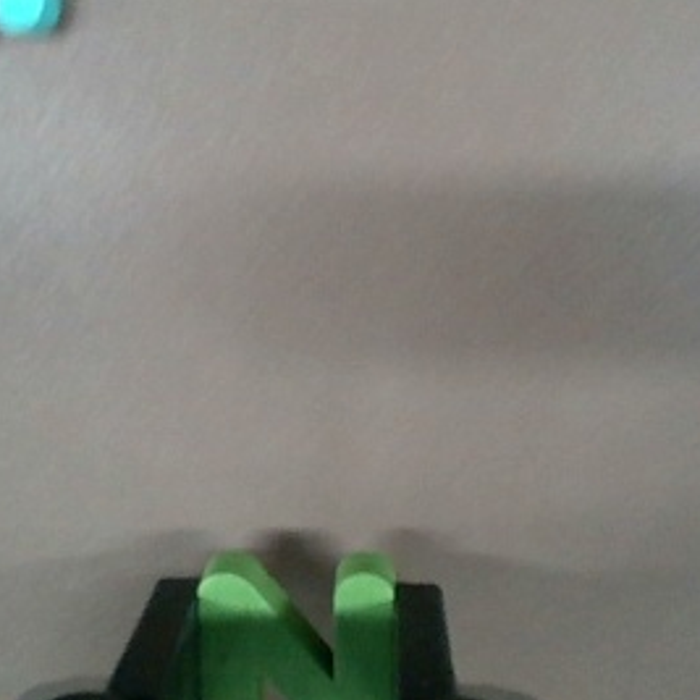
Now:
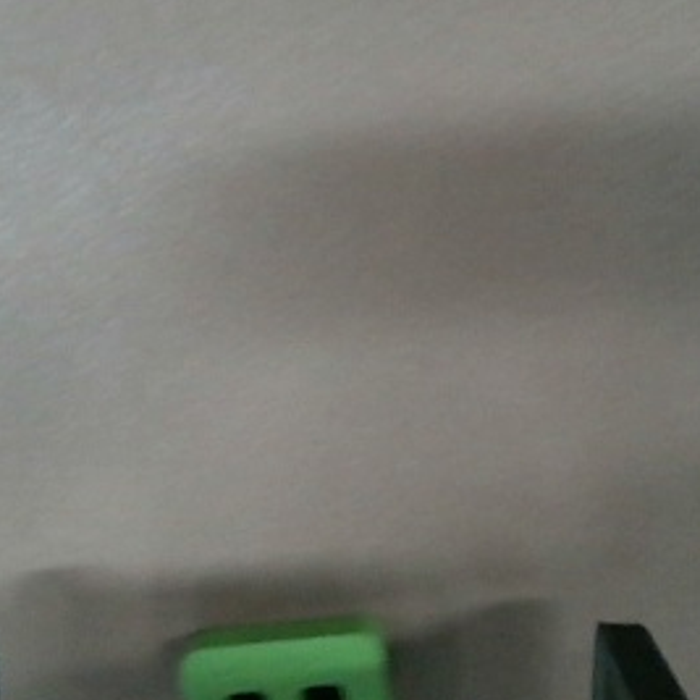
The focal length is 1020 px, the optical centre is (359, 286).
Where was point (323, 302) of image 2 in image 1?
out of view
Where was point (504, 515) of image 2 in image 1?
out of view
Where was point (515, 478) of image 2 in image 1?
out of view
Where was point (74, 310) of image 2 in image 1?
out of view
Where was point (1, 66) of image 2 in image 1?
out of view
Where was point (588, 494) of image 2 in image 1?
out of view
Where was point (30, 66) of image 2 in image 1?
out of view
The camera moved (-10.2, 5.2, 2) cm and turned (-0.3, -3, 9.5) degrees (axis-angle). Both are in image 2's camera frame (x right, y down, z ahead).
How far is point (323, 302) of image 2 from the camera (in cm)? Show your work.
Same point in image 1: out of view, so can't triangulate
Depth by eye: about 15.8 cm
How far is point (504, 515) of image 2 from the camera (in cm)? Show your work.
Same point in image 1: out of view, so can't triangulate
Depth by eye: about 16.0 cm
